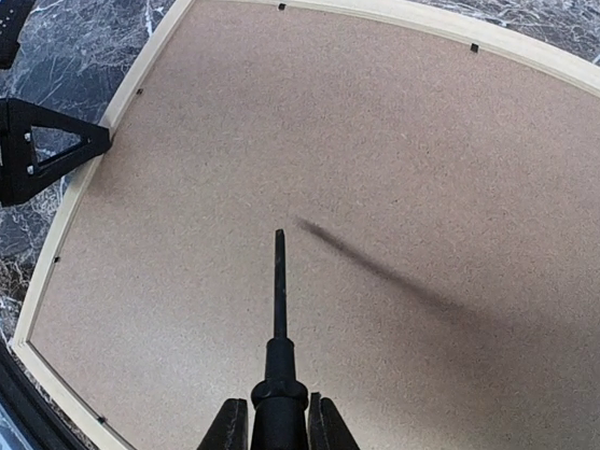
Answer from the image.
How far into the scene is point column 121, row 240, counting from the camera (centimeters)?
21.8 centimetres
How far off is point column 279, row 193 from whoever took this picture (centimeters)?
19.7 centimetres
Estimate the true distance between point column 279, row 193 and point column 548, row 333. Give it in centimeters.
15.7 centimetres
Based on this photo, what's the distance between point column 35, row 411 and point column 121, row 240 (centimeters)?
19.0 centimetres
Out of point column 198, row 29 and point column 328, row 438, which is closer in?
point column 328, row 438
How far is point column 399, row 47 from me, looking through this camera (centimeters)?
19.9 centimetres
